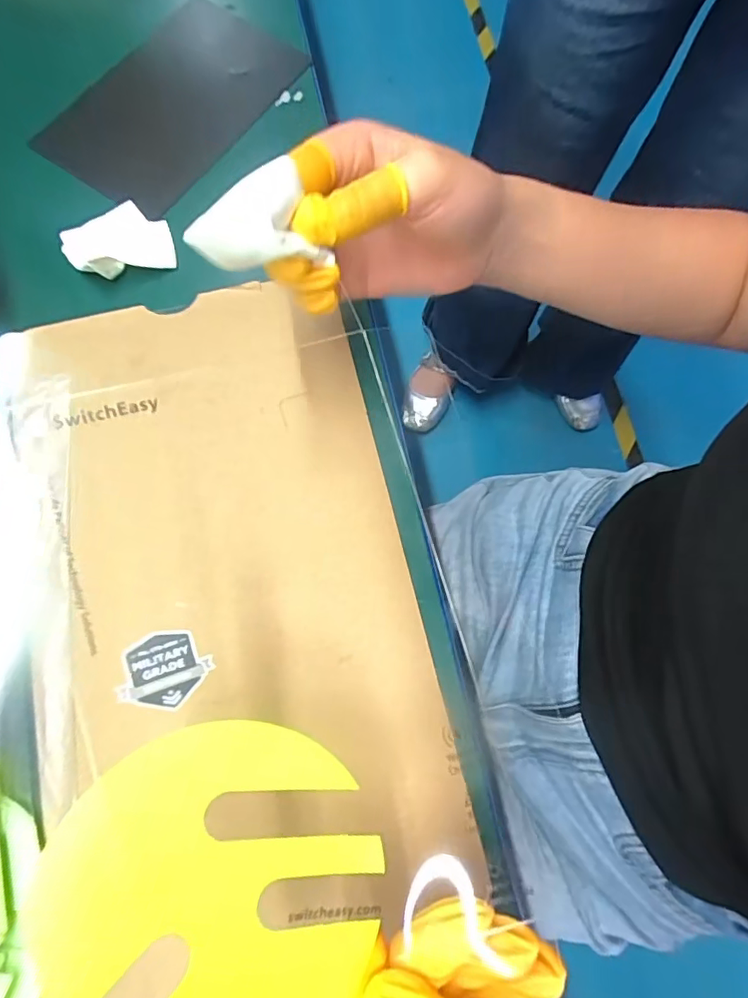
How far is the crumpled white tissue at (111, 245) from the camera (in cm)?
30.7
